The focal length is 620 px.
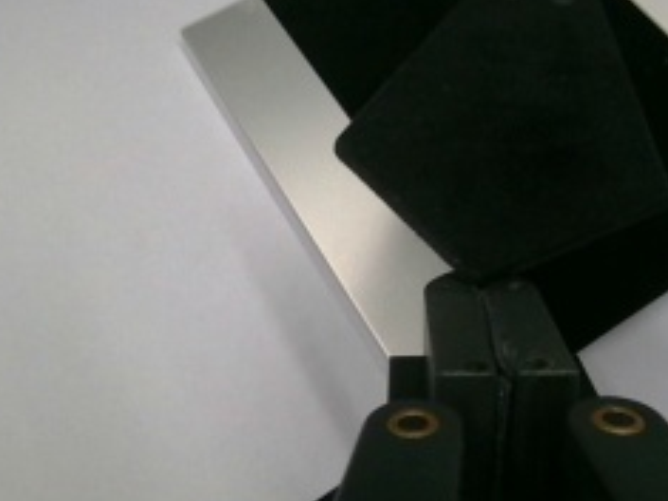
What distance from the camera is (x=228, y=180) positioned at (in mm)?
194

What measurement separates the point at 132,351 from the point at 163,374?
0.012 m

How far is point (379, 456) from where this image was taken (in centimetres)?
6.4

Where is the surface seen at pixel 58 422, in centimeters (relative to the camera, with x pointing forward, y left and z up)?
(17.2, 7.2, -4.6)

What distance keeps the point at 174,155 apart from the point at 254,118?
0.027 metres

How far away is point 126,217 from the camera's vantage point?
0.195m

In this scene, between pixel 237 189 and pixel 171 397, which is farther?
pixel 237 189

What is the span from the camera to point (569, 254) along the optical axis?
0.163 m

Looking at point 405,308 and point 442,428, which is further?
point 405,308

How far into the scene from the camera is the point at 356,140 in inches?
4.44

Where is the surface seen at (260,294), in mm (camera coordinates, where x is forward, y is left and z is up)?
(177, 20, -12)

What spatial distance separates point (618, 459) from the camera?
0.194 feet

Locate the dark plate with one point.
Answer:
(510, 138)

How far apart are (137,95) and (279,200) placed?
6.4 centimetres

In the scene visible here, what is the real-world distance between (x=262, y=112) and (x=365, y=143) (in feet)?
0.318

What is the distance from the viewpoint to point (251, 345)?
171 millimetres

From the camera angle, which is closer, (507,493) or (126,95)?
(507,493)

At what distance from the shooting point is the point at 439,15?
20.6cm
